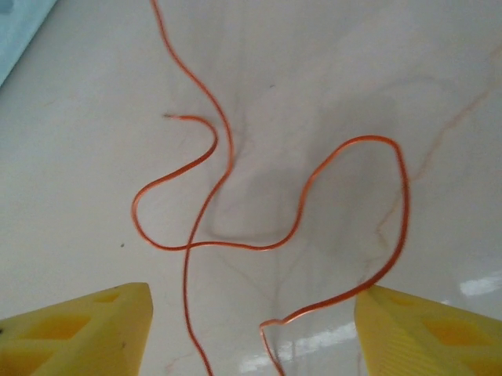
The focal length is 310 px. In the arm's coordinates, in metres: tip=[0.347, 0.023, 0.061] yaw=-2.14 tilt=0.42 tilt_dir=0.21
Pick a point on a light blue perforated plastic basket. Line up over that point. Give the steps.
Light blue perforated plastic basket: at (21, 16)
Going straight down, the gripper lands at: (284, 246)
Offset right in the image ≈ -0.121 m
Offset up in the image ≈ 0.102 m
Image right, in the arm's axes = (cos(yaw), sin(yaw)) = (cos(-2.14), sin(-2.14)) = (-0.539, -0.842)
Image up, in the arm's axes = (-sin(yaw), cos(yaw)) = (0.842, -0.539)
Move = offset right × image right + offset up × image up = -0.121 × (-0.539, -0.842) + 0.102 × (0.842, -0.539) = (0.151, 0.047) m
New position = tip + move = (0.347, 0.023) + (0.151, 0.047) = (0.498, 0.070) m
Length of the move = √(0.151² + 0.047²) = 0.158 m
Already lined up (within 0.02 m)? 0.158 ≥ 0.02, so no
